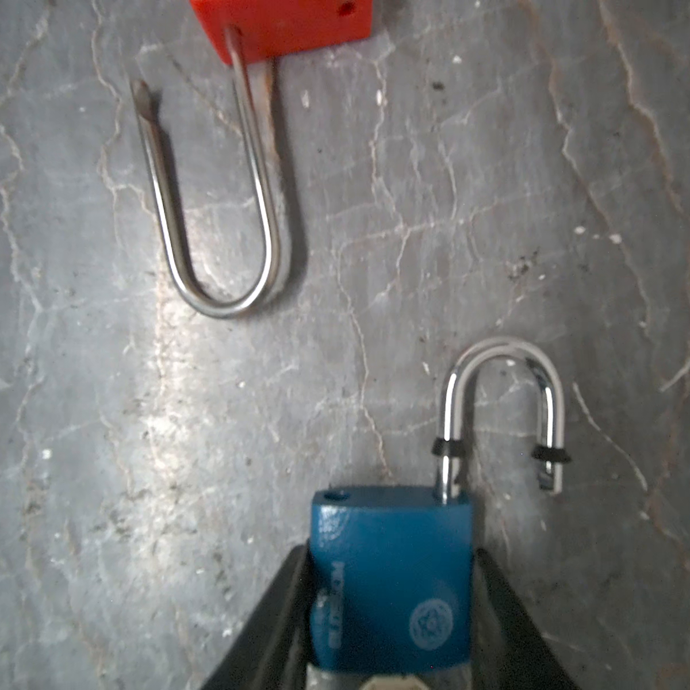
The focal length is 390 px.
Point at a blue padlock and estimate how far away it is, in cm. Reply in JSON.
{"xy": [388, 535], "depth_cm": 8.5}
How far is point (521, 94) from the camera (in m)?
0.101
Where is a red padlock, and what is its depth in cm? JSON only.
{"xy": [281, 27], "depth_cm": 9.0}
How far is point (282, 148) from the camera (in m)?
0.099
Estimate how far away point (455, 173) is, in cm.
10.1
